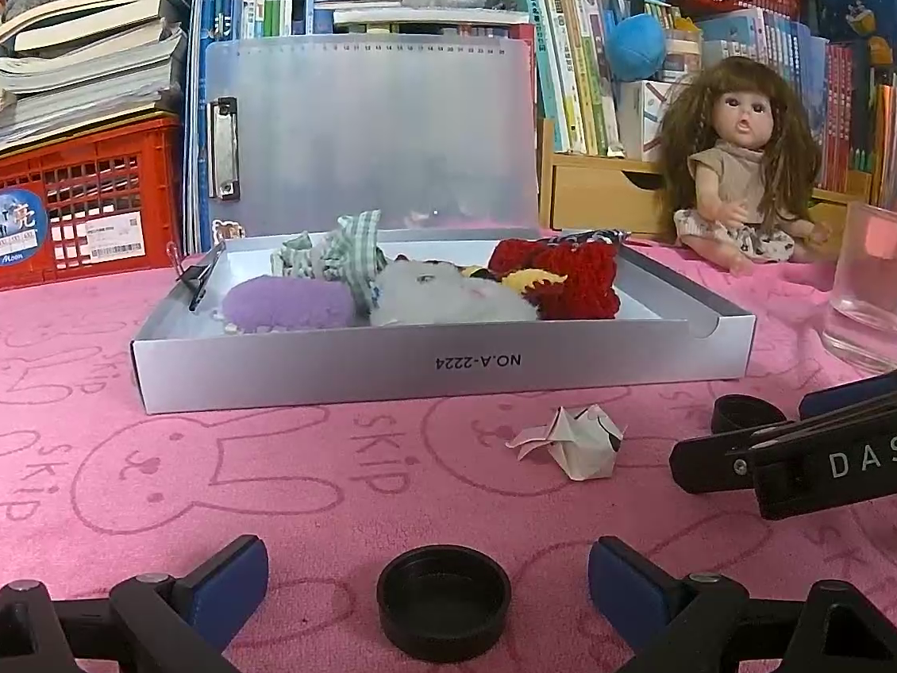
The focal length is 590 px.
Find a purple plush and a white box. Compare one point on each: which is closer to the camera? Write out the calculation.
Purple plush: pixel (264, 303), depth ≈ 29.0 cm
White box: pixel (674, 332), depth ≈ 25.7 cm
Comparison: 25.7 < 29.0
Closer: white box
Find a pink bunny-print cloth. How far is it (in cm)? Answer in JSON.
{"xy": [4, 450], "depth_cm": 21.3}
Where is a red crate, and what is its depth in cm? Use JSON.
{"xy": [118, 171], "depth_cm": 46.7}
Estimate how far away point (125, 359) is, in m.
0.300
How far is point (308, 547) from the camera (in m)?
0.172
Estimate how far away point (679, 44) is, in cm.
54.6
